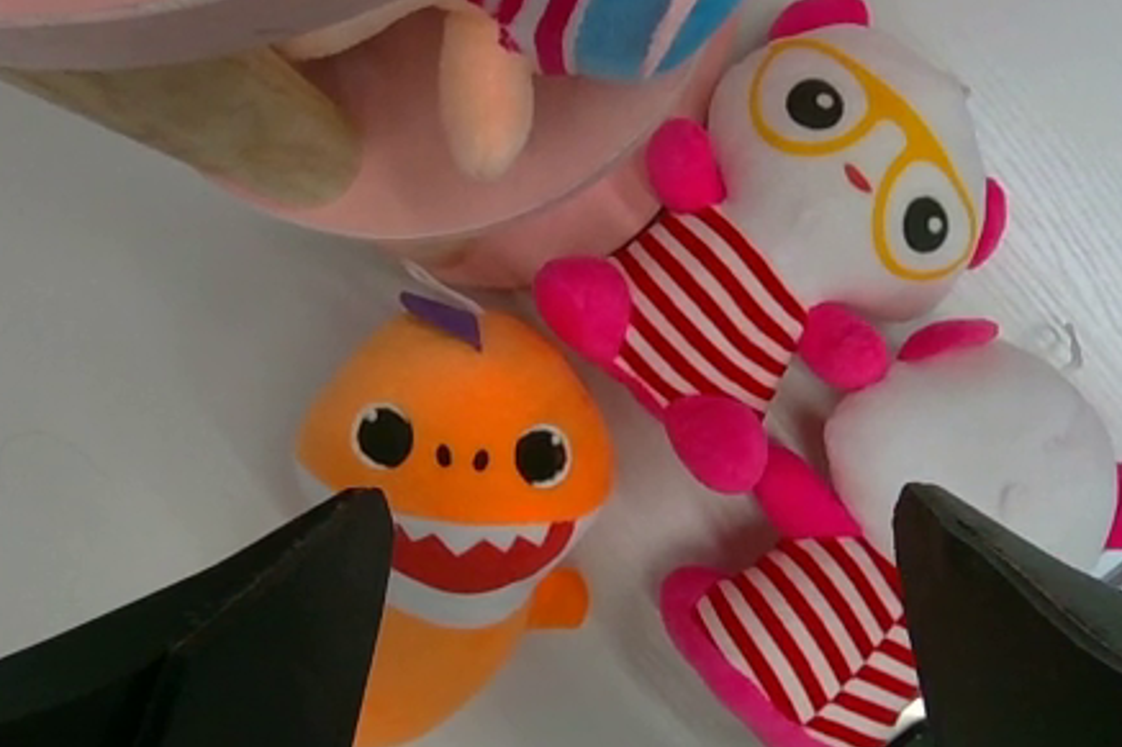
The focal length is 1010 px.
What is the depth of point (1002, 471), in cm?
37.3
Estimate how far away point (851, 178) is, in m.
0.374
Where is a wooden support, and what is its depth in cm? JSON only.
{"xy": [240, 119], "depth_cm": 19.2}
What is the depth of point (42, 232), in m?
0.455
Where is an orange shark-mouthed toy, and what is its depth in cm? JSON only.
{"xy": [455, 414], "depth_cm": 35.8}
